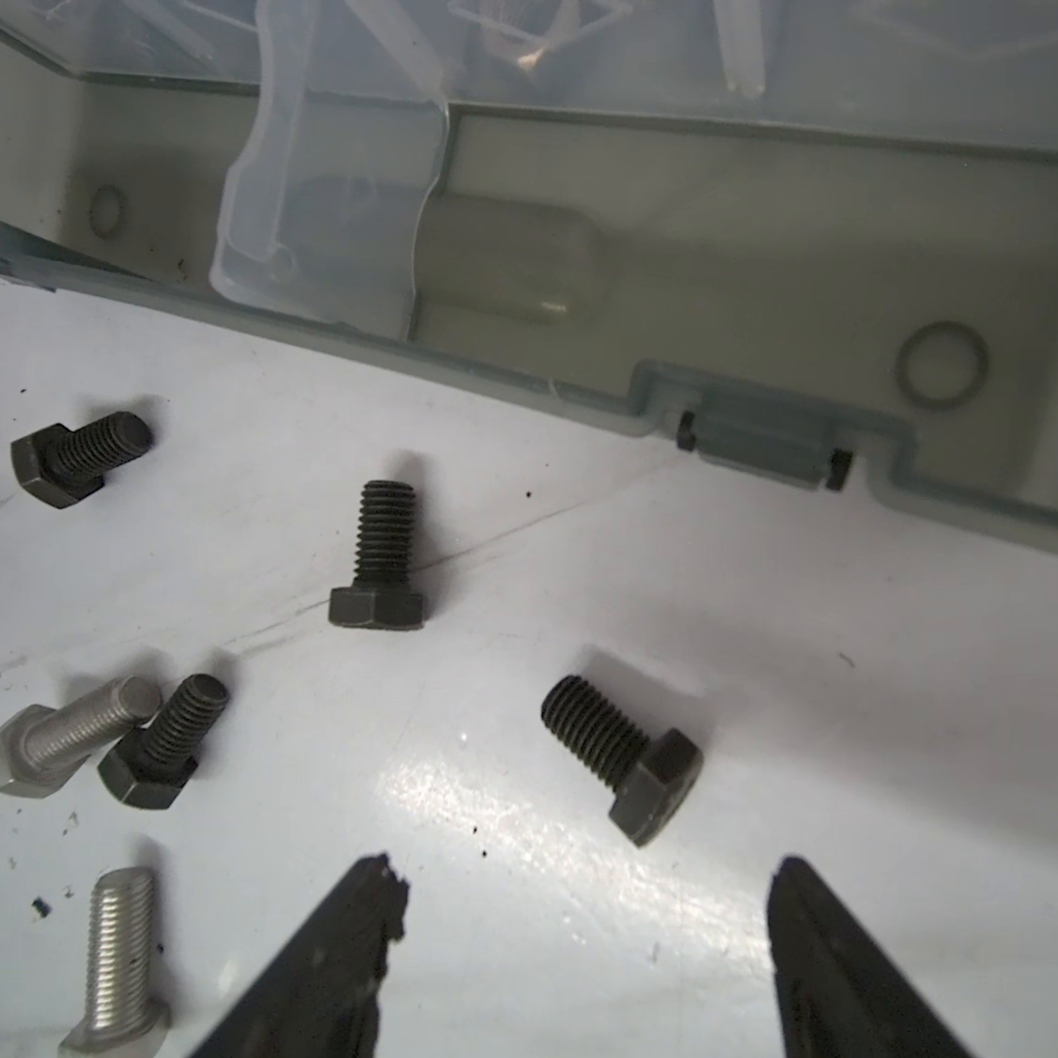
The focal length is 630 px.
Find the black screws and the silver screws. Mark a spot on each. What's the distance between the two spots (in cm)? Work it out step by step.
Black screws: at (379, 557), depth ~ 15.2 cm
Silver screws: at (116, 985), depth ~ 18.6 cm
Gap across the image ~ 14.9 cm
Depth gap = 18.6 - 15.2 = 3.4 cm
Straight-line distance = sqrt(gap across the image**2 + depth gap**2) = sqrt(14.9**2 + 3.4**2) = 15.3 cm
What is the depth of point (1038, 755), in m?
0.118
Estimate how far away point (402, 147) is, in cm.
14.3
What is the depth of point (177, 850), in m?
0.196
